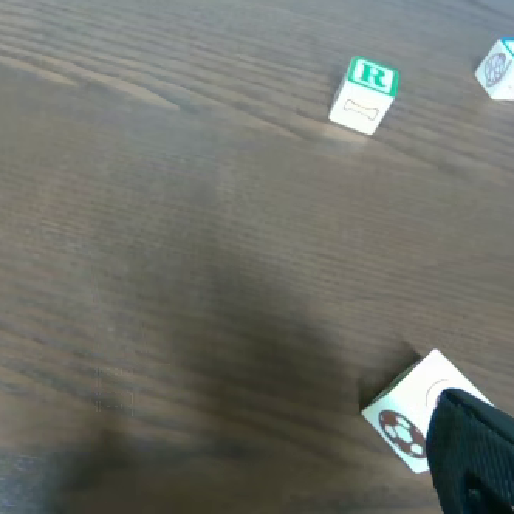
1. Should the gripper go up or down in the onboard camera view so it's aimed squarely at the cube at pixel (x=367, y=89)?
up
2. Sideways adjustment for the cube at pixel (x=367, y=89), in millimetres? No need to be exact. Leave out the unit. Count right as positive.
99
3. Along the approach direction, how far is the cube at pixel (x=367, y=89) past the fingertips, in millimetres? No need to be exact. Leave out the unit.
226
